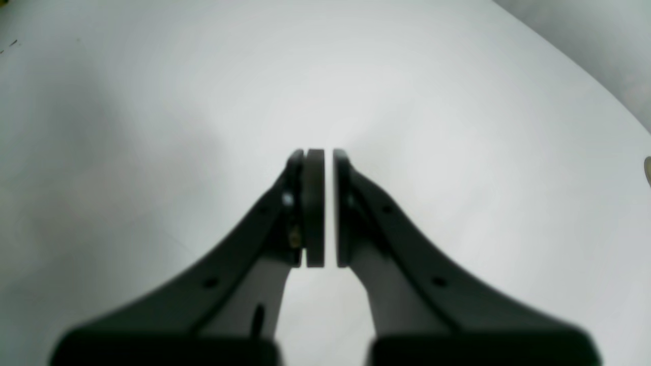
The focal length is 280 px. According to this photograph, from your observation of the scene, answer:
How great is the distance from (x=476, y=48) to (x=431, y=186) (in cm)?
24.2

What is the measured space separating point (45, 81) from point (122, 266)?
203mm

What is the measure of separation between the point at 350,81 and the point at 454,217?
0.200 metres

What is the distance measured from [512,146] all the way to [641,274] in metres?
0.215

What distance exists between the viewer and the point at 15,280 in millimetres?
211

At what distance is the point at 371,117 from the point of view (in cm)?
32.9

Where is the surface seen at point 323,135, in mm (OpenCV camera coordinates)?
(-3, -53, 308)

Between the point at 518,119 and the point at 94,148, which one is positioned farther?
the point at 518,119

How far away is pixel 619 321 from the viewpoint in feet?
0.996

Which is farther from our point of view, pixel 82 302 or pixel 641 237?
pixel 641 237

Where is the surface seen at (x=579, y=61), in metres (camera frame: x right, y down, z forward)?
(0.417, -0.200, 0.452)

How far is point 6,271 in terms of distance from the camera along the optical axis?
21.2 cm

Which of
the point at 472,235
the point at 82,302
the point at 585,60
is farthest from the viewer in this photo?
the point at 585,60

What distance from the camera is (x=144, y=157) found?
26.1 centimetres

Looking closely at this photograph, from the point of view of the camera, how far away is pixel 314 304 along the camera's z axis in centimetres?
24.8

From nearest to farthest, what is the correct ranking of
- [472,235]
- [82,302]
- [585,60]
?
1. [82,302]
2. [472,235]
3. [585,60]

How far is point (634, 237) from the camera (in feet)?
1.139

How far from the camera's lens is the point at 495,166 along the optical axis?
0.342 metres

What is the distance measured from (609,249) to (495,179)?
16.4 cm

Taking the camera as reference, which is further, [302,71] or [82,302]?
[302,71]

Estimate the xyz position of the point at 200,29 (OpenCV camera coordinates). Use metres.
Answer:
(-0.147, -0.180, 0.324)

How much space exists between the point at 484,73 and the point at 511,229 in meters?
0.221

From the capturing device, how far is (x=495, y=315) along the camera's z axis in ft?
0.162
